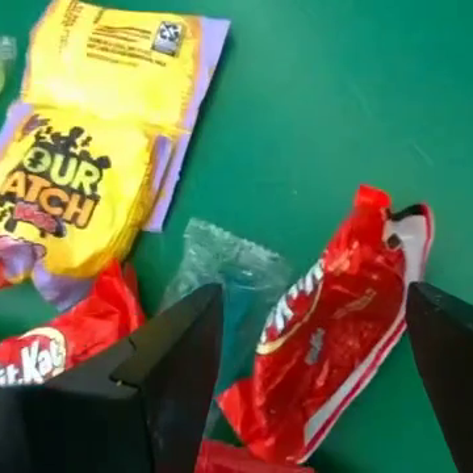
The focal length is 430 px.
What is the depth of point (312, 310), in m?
0.117
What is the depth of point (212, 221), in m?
0.149
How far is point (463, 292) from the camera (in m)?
0.130
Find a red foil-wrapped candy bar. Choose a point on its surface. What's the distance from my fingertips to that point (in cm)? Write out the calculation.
Where the fingertips would meet: at (315, 308), depth ~ 10.9 cm
Red foil-wrapped candy bar: at (331, 327), depth ~ 11.9 cm
Forward = object depth - fingertip depth = 11.9 - 10.9 = 1.0 cm
Right of the fingertips ~ 0.6 cm
Down from the fingertips ~ 0.7 cm
Total distance = sqrt(forward**2 + right**2 + down**2) = sqrt(1.0**2 + 0.6**2 + 0.7**2) = 1.4 cm
